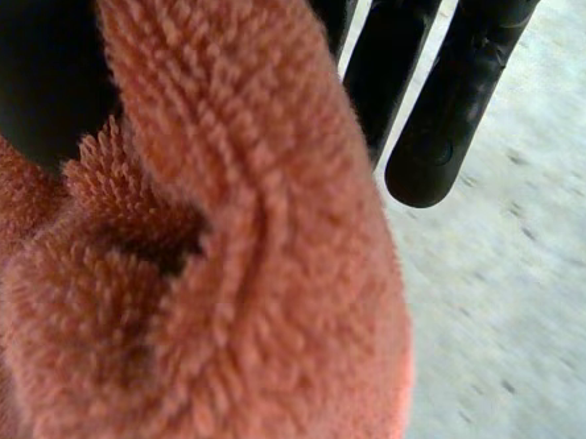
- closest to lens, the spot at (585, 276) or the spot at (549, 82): the spot at (585, 276)
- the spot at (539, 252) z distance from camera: 493 mm
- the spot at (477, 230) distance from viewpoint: 501 mm
